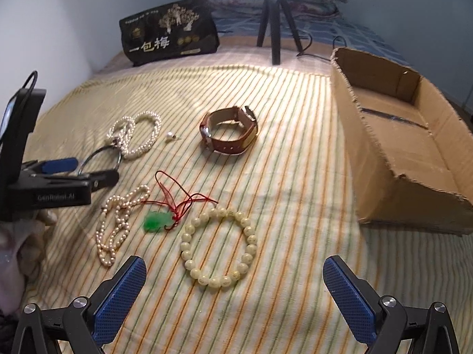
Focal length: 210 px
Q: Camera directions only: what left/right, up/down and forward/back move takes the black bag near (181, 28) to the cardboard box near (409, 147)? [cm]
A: 32.8 cm to the right, then 32.2 cm down, then 17.3 cm back
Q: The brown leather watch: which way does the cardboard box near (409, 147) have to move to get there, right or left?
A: Left
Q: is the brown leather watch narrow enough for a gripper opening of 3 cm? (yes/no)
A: No
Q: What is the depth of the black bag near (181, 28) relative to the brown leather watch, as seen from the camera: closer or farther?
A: Farther
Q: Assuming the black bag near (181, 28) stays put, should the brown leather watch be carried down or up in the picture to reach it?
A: Up
